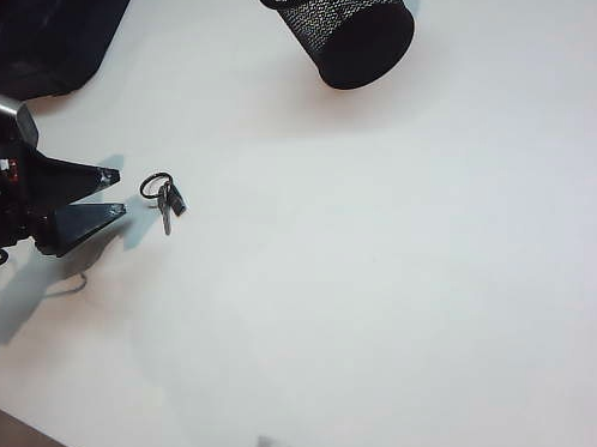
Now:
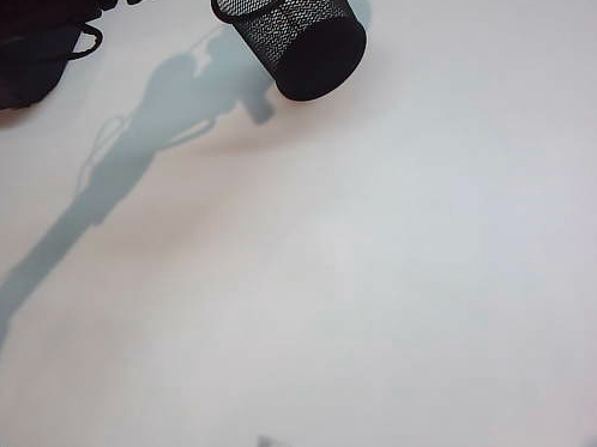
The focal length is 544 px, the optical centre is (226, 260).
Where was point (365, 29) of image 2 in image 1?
[413, 16]
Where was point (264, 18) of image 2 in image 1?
[310, 4]
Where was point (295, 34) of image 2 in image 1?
[340, 20]
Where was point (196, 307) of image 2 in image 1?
[231, 297]
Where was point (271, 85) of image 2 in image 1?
[315, 73]
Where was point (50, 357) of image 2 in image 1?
[86, 342]
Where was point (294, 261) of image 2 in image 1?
[332, 254]
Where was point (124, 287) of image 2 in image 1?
[159, 274]
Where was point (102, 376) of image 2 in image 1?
[136, 363]
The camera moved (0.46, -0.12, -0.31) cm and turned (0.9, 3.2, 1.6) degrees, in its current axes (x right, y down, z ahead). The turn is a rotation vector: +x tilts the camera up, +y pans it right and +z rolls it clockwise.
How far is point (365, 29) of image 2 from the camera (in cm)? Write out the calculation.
Match in image 1: (413, 16)
Lens distortion: small
With the camera's turn undone = (413, 16) rotated by (-0.9, -3.2, -1.6) degrees = (372, 26)
Shift in x = 372 - 365 = 7 px, too small to triangulate
Depth ~ 45.5 cm
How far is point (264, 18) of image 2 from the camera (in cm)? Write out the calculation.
Match in image 1: (310, 4)
Lens distortion: small
With the camera's turn undone = (310, 4) rotated by (-0.9, -3.2, -1.6) degrees = (272, 14)
Shift in x = 272 - 264 = 8 px, too small to triangulate
Depth ~ 39.2 cm
